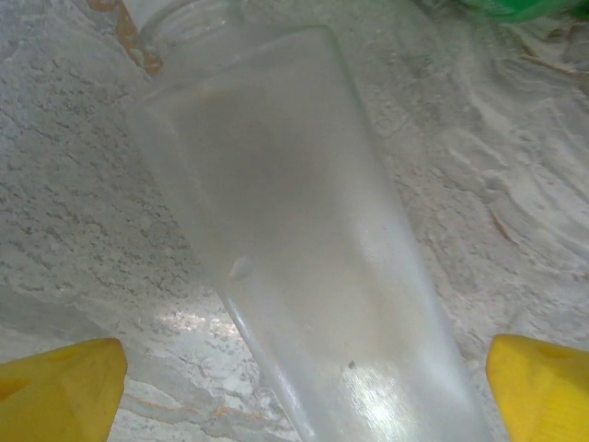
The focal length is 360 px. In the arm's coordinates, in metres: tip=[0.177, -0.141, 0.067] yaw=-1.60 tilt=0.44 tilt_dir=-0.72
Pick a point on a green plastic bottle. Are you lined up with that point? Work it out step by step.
Green plastic bottle: at (516, 14)
Going straight down, the gripper lands at: (265, 295)
Error right in the image ≈ 0.087 m
Error up in the image ≈ 0.104 m
Image right, in the arm's axes = (cos(yaw), sin(yaw)) = (cos(-1.60), sin(-1.60)) = (-0.029, -1.000)
Image up, in the arm's axes = (-sin(yaw), cos(yaw)) = (1.000, -0.029)
Move = error right × image right + error up × image up = 0.087 × (-0.029, -1.000) + 0.104 × (1.000, -0.029) = (0.101, -0.090) m
Target = tip + move = (0.177, -0.141) + (0.101, -0.090) = (0.278, -0.231) m
Distance to move = √(0.101² + (-0.090)²) = 0.135 m
Lined up (within 0.02 m)? 0.135 ≥ 0.02, so no
